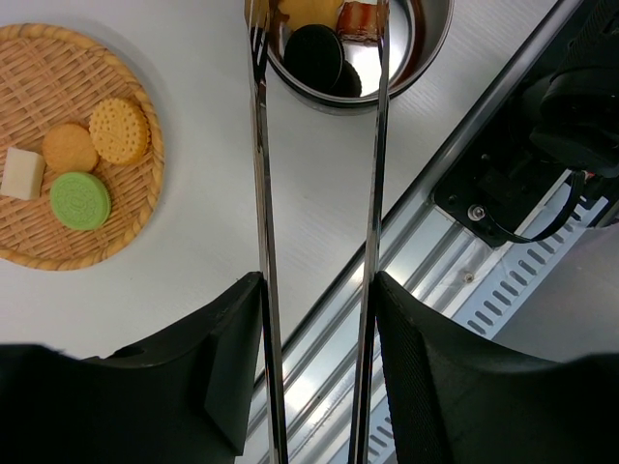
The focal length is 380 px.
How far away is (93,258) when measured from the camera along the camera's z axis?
285mm

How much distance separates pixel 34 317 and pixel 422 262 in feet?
1.076

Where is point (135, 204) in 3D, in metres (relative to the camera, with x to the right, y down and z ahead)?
(-0.135, -0.021, 0.284)

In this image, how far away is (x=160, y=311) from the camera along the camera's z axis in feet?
1.032

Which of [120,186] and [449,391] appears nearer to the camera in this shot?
[449,391]

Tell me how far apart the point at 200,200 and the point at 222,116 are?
0.068m

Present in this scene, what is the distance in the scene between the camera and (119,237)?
11.16 inches

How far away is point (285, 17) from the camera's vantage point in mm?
261

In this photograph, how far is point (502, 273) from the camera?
0.304 meters

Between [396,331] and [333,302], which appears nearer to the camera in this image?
[396,331]

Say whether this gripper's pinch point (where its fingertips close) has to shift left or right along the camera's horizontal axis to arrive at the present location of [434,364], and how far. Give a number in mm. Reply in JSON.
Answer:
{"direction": "right", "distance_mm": 22}

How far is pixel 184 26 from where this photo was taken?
0.919 ft

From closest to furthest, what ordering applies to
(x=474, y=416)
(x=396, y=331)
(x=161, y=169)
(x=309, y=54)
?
(x=474, y=416), (x=396, y=331), (x=309, y=54), (x=161, y=169)

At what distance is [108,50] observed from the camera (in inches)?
10.36

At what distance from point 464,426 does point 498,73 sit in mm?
294

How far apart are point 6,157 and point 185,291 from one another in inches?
6.39

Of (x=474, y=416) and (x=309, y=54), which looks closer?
(x=474, y=416)

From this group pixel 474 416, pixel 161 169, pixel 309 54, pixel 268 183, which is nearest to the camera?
pixel 474 416

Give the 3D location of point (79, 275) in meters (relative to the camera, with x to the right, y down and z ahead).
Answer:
(-0.195, 0.035, 0.310)

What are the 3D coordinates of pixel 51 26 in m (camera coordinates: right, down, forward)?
(-0.184, -0.144, 0.261)

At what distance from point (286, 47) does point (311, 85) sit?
1.21 inches

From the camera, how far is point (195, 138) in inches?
11.52

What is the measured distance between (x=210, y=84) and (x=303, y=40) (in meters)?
0.082

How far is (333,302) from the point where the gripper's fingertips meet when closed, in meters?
0.167

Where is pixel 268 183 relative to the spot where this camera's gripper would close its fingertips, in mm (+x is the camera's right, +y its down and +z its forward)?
(-37, -58, 147)

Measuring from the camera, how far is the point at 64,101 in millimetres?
280

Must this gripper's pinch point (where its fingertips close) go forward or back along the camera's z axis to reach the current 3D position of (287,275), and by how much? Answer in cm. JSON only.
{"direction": "forward", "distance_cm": 15.9}
